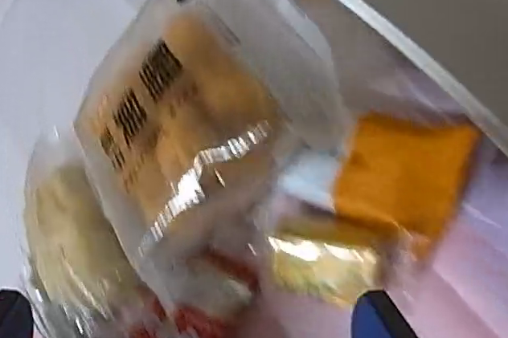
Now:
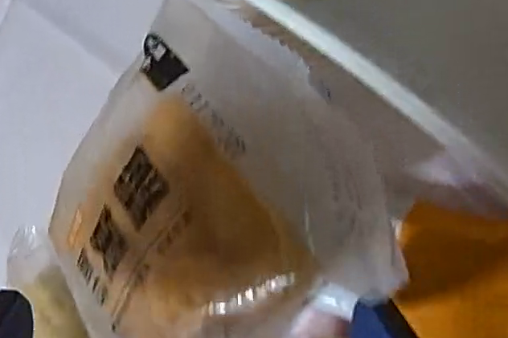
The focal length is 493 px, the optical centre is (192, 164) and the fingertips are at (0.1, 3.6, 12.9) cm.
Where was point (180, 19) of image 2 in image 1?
out of view
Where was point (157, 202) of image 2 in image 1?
[172, 80]
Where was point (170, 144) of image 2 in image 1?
[185, 39]
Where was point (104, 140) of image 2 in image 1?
[133, 39]
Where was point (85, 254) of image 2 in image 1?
[108, 131]
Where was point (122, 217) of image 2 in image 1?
[143, 93]
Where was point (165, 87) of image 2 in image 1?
out of view
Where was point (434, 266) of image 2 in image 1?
[383, 158]
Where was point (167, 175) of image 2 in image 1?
[181, 59]
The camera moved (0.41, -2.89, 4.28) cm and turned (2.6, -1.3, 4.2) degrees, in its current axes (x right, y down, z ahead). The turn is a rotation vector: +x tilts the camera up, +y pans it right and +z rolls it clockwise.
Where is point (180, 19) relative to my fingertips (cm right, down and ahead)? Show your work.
Match in image 1: out of view, so can't triangulate
Estimated depth ≈ 13.0 cm
Right of the camera = (x - centre x) * depth / focal length = (180 - 192) * 13.0 / 493 = -0.3 cm
Down from the camera = (y - centre y) * depth / focal length = (19 - 164) * 13.0 / 493 = -3.8 cm
Offset = (right, down, depth) - fingertips = (-0.3, -3.8, 13.0) - (0.1, 3.6, 12.9) = (-0.4, -7.4, 0.1) cm
Between the fingers? no
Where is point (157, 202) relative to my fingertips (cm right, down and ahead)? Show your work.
Match in image 1: (172, 80)
Lens distortion: small
Corrected for the turn = (172, 80) rotated by (-2.6, 1.3, -4.2) degrees = (178, 104)
Shift in y = 104 - 202 = -98 px
Pixels from centre = 104 - 164 = -60 px
Depth = (focal length * move down - pixels from centre * move ahead) / shift = (493 * (-2.89) - (-60) * 4.28) / (-98) = (-1424.77 - (-256.8)) / (-98) = -1167.97 / (-98) = 11.9 cm
Right of the camera = (x - centre x) * depth / focal length = (157 - 192) * 11.9 / 493 = -0.8 cm
Down from the camera = (y - centre y) * depth / focal length = (202 - 164) * 11.9 / 493 = 0.9 cm
Offset = (right, down, depth) - fingertips = (-0.8, 0.9, 11.9) - (0.1, 3.6, 12.9) = (-0.9, -2.7, -1.0) cm
Between the fingers? no
